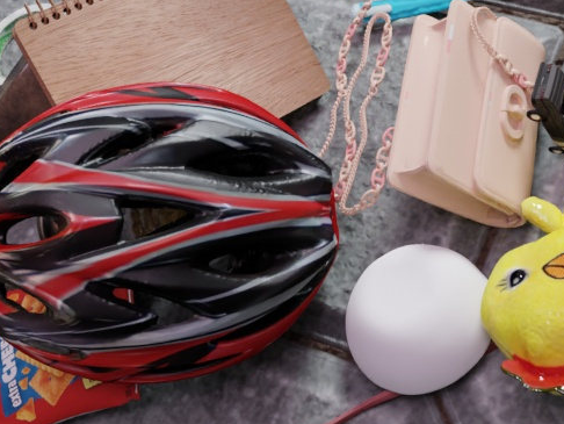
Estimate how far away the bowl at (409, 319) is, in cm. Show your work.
Opposite edges: (419, 243), (419, 395)
Actual size ≈ 11.1 cm
Size in the image = 395 − 243 = 152 px
Focal length ≈ 1060 px
Depth = focal length × actual size ÷ size in the image = 1060 × 11.1 ÷ 152 = 77.4 cm
